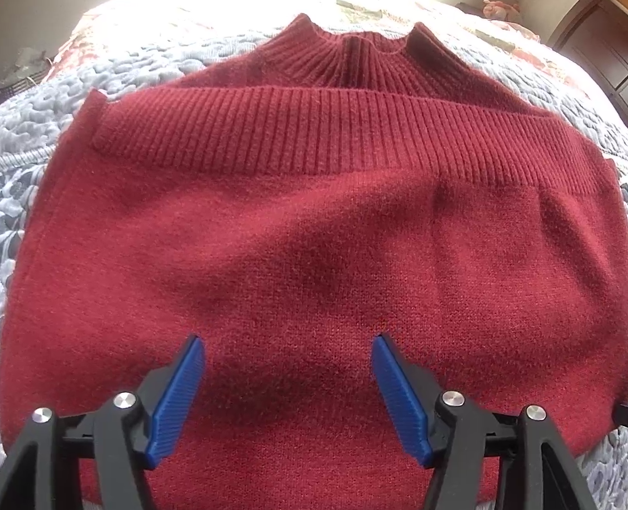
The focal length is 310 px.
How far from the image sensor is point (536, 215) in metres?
0.171

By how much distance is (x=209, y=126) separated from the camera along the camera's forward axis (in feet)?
0.579

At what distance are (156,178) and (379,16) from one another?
3.032 ft

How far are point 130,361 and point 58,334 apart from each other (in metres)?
0.049

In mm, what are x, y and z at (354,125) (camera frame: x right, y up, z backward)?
(27, 82, -181)

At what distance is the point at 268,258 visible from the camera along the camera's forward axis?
0.496ft

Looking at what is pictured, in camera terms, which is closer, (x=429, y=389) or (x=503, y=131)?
(x=429, y=389)

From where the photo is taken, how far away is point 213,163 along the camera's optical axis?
172 mm

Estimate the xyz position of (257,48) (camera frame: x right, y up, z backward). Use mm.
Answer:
(-40, 159, -194)

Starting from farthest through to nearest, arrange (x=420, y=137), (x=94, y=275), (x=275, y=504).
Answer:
(x=420, y=137) → (x=94, y=275) → (x=275, y=504)

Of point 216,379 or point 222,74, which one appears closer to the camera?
point 216,379

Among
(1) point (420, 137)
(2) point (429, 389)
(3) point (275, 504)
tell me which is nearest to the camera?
(2) point (429, 389)

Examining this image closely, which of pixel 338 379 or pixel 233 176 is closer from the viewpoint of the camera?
pixel 338 379

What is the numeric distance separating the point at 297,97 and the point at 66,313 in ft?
0.640

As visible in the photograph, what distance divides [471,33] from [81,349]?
122.3cm

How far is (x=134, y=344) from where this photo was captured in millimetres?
126

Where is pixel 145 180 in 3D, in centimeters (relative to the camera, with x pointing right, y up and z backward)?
(-10.4, 4.7, -16.6)

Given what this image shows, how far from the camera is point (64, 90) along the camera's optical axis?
20.0 centimetres

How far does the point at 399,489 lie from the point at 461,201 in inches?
6.52

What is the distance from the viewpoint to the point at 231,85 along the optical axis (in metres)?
0.188

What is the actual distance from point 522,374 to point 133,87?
1.179ft

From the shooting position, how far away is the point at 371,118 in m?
0.182

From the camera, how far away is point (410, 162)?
172 mm
